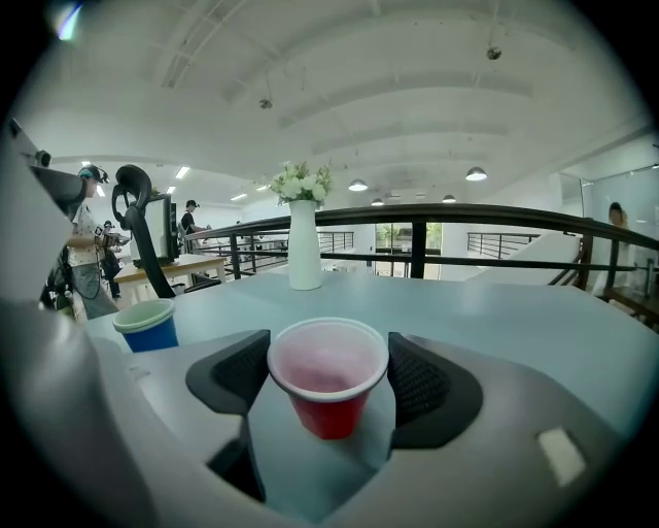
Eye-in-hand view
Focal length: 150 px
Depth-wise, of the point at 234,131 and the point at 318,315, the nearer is the point at 318,315.
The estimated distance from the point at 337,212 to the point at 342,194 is 6.01 meters.
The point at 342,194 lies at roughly 6.20 meters from the camera.
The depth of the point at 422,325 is 0.23 meters.
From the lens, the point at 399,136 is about 3.21 meters away.
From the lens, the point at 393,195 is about 5.47 meters away.
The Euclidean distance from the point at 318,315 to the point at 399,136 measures 4.70 meters.
